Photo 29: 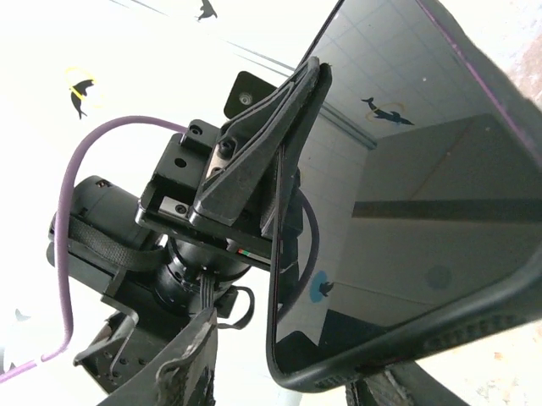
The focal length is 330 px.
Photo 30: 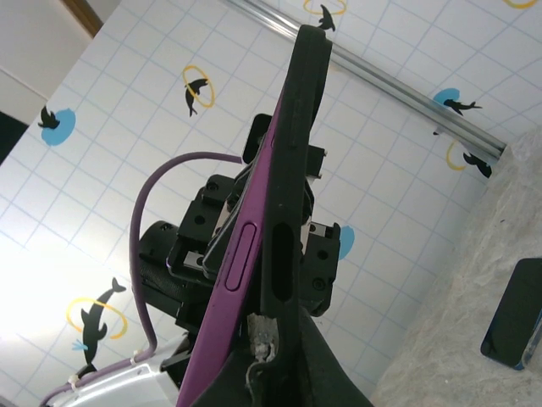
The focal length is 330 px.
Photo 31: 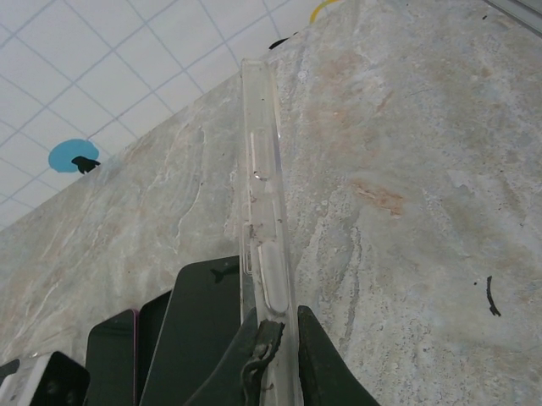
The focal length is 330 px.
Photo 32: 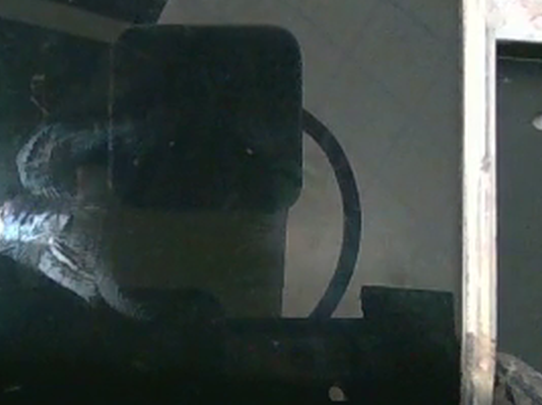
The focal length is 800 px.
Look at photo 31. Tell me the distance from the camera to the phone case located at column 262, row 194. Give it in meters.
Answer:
Relative to the camera, the phone case located at column 262, row 194 sits at a depth of 0.099 m.
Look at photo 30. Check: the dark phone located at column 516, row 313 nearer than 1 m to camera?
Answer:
yes
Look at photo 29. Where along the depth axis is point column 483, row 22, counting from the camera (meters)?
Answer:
Point column 483, row 22 has a depth from the camera of 0.521 m.
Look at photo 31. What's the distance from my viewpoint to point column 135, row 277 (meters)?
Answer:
From the lens, point column 135, row 277 is about 0.383 m away.
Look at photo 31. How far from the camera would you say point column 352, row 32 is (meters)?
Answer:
From where the picture was taken, point column 352, row 32 is about 0.405 m away.
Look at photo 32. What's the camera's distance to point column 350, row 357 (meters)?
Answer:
The estimated depth of point column 350, row 357 from the camera is 0.090 m.
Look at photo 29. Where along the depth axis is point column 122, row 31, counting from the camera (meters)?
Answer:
The camera's distance to point column 122, row 31 comes out to 0.761 m.
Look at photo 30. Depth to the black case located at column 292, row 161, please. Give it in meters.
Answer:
From the lens, the black case located at column 292, row 161 is about 0.088 m away.
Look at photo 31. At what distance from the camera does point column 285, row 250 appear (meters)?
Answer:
Point column 285, row 250 is at a depth of 0.091 m.
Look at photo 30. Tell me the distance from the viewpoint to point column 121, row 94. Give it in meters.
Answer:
The range from the camera to point column 121, row 94 is 0.767 m.
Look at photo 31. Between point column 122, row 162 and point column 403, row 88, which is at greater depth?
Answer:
Between point column 122, row 162 and point column 403, row 88, the more distant from the lens is point column 122, row 162.
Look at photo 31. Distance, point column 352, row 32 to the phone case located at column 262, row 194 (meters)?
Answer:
The 3D distance between point column 352, row 32 and the phone case located at column 262, row 194 comes to 0.383 m.
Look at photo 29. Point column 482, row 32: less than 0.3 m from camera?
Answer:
no
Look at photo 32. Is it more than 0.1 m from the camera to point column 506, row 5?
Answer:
yes
